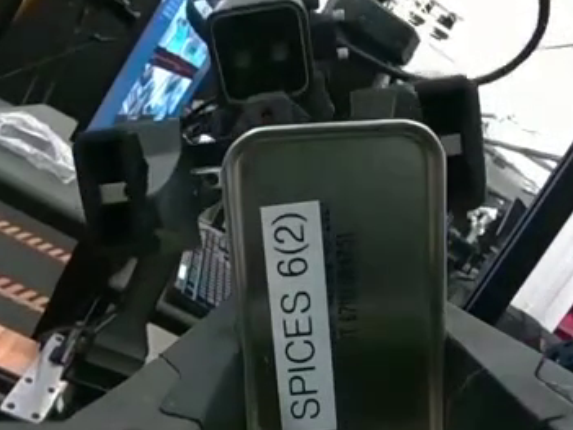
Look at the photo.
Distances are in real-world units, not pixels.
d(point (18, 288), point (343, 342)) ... 271.8 cm
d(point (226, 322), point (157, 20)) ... 93.2 cm
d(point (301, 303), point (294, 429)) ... 2.1 cm
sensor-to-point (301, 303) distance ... 8.1 cm
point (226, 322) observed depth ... 8.8 cm
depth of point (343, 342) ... 8.1 cm
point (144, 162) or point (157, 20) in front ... Point (144, 162)
